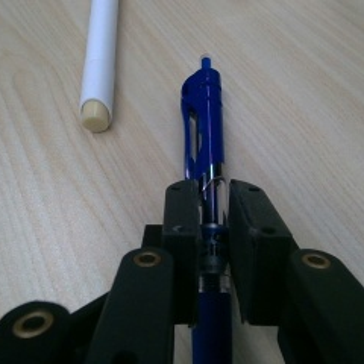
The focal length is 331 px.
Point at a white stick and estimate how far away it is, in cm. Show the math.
Pixel: (102, 61)
Edge pixels: (84, 64), (114, 67)
Apparent size = √((114 - 84)² + (67 - 64)²) = 30 px
Real size ≈ 1.2 cm
Distance from the camera = focal length × real size / apparent size = 331 × 1.2 / 30 = 13.2 cm
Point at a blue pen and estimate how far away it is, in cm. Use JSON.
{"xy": [203, 129], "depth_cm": 10.2}
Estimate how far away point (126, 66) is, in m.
0.148
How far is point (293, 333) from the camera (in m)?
0.065
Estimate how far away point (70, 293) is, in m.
0.106
